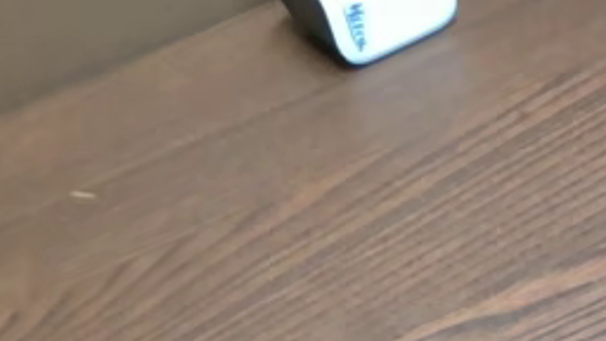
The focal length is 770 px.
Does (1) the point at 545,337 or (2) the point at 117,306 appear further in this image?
(2) the point at 117,306

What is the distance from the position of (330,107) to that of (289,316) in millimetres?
171

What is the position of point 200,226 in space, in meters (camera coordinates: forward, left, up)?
(0.415, 0.057, -0.030)

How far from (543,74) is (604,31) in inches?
2.15

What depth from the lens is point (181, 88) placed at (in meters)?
0.553

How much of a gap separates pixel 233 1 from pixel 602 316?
0.418 metres

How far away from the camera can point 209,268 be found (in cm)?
38.5

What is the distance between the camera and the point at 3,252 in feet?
1.445

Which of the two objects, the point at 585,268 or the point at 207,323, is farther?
the point at 207,323

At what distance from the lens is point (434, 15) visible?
1.686ft

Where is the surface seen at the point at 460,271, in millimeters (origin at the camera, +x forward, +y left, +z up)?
(347, -66, -43)

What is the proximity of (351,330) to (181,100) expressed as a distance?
26.0 cm

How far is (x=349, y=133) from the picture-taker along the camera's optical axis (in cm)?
45.3

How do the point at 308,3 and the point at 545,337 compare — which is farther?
the point at 308,3

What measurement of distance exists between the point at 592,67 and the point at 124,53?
1.181 feet

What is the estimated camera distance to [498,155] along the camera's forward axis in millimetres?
404

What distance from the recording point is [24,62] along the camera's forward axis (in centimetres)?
60.1

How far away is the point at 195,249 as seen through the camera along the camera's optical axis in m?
0.401

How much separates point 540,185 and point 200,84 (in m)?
0.263

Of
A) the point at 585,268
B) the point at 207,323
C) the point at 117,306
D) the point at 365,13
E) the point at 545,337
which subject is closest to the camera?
the point at 545,337

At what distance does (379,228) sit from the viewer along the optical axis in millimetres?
380

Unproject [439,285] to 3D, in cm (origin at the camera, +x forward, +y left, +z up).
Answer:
(34.2, -5.6, -4.8)

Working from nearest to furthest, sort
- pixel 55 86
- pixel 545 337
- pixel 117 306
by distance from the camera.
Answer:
1. pixel 545 337
2. pixel 117 306
3. pixel 55 86
